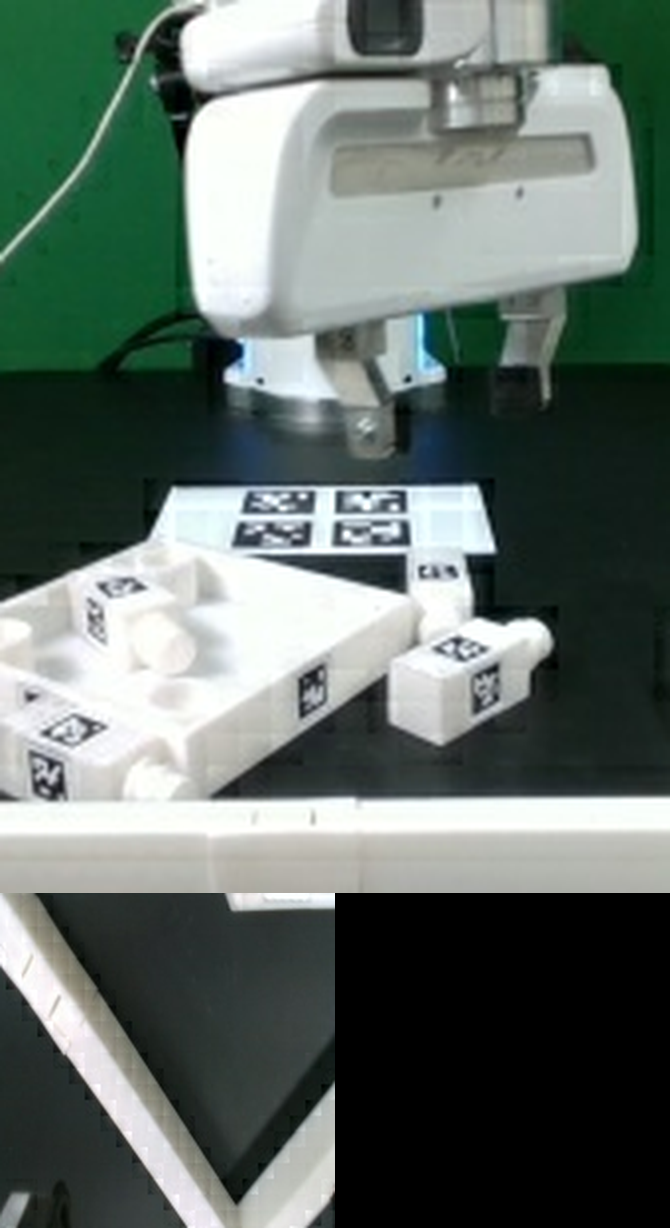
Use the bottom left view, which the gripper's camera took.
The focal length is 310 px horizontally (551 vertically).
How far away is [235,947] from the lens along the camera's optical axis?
209 millimetres

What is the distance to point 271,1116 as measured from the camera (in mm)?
240

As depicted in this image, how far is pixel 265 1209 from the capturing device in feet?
0.78

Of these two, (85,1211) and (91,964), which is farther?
(85,1211)

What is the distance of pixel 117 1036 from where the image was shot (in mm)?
218

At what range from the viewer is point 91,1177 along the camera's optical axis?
26.6 centimetres

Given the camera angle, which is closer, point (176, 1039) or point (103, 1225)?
point (176, 1039)

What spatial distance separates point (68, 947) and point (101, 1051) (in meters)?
0.05

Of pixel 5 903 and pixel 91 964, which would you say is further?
pixel 91 964

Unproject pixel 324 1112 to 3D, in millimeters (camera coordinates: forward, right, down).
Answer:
(227, 116, 22)

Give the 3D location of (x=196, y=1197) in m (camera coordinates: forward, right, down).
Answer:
(0.225, 0.021, 0.056)

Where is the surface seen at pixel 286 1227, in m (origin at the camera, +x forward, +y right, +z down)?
(0.227, 0.087, 0.069)

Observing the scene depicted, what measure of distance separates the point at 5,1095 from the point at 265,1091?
0.20 meters

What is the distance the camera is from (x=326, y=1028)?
0.22 metres

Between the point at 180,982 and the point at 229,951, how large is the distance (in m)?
0.04

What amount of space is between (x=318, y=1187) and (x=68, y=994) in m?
0.18

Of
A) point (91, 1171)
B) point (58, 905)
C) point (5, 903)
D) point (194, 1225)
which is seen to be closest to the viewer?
point (5, 903)

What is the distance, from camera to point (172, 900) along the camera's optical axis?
0.670ft

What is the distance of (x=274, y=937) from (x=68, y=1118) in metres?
0.17

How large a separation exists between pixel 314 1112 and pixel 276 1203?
0.05 m

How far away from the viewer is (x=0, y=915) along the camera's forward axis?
0.18 meters

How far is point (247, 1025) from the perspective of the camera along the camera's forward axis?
8.79 inches

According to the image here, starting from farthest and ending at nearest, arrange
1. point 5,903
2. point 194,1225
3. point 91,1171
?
point 91,1171
point 194,1225
point 5,903
